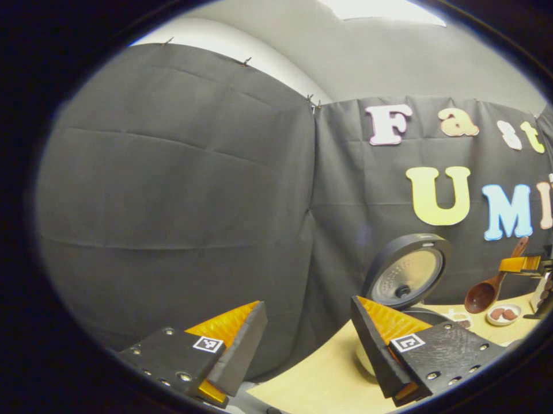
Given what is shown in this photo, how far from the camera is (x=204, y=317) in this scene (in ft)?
1.905

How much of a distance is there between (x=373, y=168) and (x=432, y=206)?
1.315ft

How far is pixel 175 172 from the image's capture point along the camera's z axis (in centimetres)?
59.4

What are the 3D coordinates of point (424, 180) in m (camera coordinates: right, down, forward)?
(0.709, -0.152, 0.672)

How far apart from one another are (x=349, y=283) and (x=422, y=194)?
0.652m

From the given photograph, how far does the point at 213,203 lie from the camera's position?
0.698 m

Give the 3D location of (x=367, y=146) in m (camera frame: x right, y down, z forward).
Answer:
(0.520, -0.415, 0.930)

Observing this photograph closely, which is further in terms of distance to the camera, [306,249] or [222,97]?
[306,249]

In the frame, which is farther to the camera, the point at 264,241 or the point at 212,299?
the point at 264,241

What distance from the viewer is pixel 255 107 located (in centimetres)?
87.4

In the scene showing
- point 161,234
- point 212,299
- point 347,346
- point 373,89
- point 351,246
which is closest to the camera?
point 347,346

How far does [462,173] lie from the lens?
53.1cm

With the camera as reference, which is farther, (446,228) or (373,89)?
(373,89)

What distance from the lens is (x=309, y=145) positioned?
1170 millimetres

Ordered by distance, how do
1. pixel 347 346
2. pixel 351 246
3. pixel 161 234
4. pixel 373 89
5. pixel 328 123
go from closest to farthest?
pixel 347 346
pixel 161 234
pixel 351 246
pixel 328 123
pixel 373 89

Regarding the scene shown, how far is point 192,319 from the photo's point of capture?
1.779ft

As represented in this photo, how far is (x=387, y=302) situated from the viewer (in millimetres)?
372

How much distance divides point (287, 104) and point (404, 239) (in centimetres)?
116.2

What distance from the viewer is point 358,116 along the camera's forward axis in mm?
1007

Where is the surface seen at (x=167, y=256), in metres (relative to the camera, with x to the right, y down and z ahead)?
(-0.394, 0.192, 0.546)

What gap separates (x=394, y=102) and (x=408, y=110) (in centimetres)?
13.8

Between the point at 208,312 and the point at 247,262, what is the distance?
0.313m

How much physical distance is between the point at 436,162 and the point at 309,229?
2.754ft
